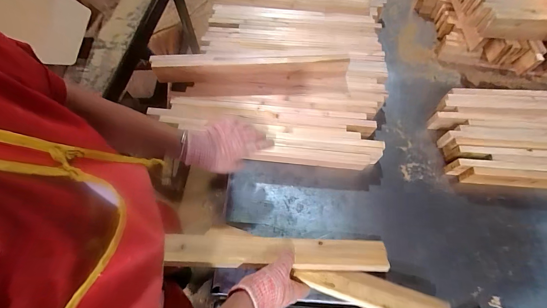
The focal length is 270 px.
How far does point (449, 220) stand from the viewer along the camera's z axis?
632mm

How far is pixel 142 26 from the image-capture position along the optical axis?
1.062m

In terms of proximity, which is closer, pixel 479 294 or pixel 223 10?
pixel 479 294

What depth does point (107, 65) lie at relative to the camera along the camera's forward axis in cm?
78.4

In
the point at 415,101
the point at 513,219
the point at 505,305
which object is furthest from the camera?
the point at 415,101

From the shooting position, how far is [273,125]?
65.4 cm

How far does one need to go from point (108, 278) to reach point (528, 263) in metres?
0.800

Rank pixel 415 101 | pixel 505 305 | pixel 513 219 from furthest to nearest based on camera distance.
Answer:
pixel 415 101, pixel 513 219, pixel 505 305

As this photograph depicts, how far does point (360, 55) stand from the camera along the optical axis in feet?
2.454

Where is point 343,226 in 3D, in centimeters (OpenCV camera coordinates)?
(16.2, 17.0, 61.7)

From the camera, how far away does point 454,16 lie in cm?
82.0

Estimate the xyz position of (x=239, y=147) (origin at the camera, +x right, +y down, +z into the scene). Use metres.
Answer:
(-0.069, -0.014, 0.530)

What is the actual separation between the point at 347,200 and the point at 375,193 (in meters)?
0.069

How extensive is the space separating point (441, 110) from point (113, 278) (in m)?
0.773

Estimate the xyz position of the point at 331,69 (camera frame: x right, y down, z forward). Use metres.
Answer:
(0.149, -0.219, 0.683)

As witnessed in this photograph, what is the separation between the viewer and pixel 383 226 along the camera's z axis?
614mm

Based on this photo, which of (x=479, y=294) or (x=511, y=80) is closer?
(x=479, y=294)

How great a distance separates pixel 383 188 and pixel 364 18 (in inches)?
20.72

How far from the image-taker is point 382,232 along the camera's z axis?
0.609 metres

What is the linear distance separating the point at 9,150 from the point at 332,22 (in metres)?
0.823

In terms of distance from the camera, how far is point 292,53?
2.230 ft

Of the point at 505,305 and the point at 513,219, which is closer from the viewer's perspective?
the point at 505,305

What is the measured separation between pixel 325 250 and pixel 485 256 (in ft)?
1.228
